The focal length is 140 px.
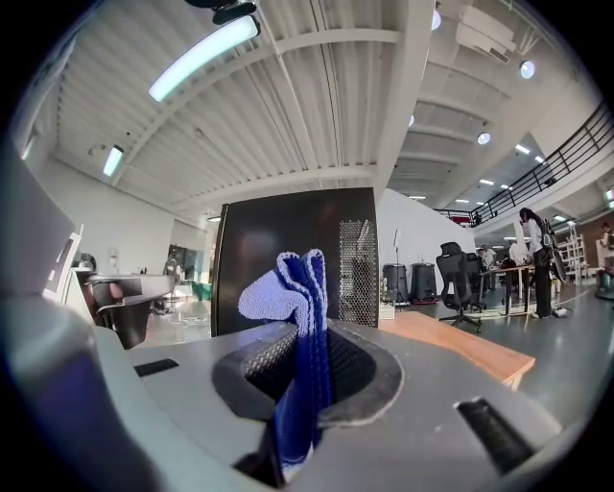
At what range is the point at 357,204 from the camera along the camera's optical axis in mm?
270

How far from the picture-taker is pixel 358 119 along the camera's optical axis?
1.46m

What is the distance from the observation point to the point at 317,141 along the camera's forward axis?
1886 millimetres

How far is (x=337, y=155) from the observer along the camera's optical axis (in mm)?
2137

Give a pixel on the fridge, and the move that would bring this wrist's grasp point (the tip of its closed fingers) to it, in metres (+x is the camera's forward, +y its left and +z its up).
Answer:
[278, 226], offset (0.191, 0.061, 0.100)

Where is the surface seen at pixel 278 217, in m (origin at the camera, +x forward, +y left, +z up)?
(0.302, 0.070, 0.066)

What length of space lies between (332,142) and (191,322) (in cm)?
431.3

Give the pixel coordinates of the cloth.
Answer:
(298, 316)

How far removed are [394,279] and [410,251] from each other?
3.298 feet

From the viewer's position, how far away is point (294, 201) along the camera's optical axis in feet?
0.99

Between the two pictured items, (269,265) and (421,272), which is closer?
(269,265)

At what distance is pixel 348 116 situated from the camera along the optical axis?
1434mm

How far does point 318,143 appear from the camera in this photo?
1916 mm

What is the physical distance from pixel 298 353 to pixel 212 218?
5.06 meters

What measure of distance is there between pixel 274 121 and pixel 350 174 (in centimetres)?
148.2

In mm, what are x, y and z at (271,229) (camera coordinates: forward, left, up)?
(300, 86, 41)

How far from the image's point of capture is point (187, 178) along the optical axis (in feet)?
8.04

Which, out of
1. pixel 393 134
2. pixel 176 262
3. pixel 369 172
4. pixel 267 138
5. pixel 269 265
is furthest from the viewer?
pixel 176 262

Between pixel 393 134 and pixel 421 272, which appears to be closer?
pixel 393 134
